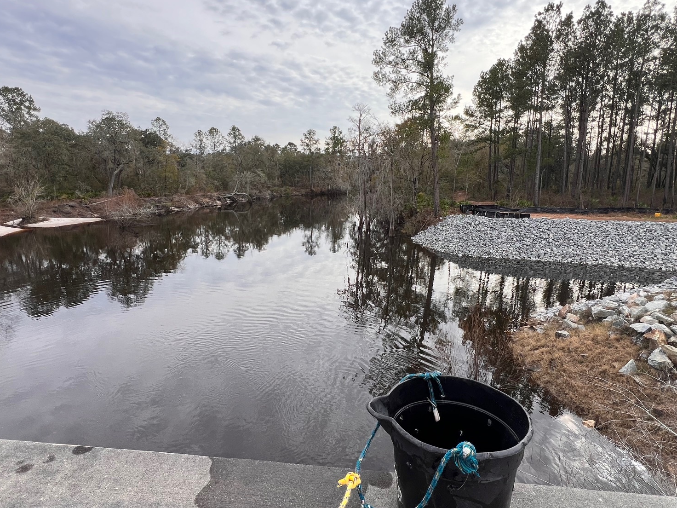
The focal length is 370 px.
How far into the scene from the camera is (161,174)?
1428 inches

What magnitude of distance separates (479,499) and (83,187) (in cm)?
3831

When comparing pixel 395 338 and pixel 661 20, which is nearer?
pixel 395 338

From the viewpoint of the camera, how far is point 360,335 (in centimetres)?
722

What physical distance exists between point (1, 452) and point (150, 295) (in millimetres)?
8083

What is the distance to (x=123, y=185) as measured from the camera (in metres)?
34.7

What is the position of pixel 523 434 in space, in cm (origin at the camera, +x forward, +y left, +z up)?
(176, -86, -83)

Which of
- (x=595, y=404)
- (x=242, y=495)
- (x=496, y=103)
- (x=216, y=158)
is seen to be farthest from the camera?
(x=216, y=158)

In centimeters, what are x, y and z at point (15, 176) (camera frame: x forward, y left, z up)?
(2708, 2439, 590)

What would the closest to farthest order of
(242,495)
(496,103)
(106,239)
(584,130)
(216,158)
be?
1. (242,495)
2. (106,239)
3. (584,130)
4. (496,103)
5. (216,158)

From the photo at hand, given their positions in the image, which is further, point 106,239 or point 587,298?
point 106,239

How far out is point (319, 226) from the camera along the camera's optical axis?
2528 cm

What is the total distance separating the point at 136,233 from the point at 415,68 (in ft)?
59.5

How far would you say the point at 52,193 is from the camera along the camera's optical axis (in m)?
28.7

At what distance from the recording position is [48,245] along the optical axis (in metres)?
16.6

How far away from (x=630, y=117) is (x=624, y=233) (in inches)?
579

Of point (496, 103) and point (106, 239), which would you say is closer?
point (106, 239)

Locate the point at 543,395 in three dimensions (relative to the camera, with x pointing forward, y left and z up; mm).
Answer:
(5195, -2831, -1940)

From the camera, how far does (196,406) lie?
4.88m

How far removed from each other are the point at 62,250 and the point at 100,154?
19933 millimetres

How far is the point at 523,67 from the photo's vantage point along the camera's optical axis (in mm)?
22466

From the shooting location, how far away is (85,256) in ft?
47.8

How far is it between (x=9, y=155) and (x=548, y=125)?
42.2 metres
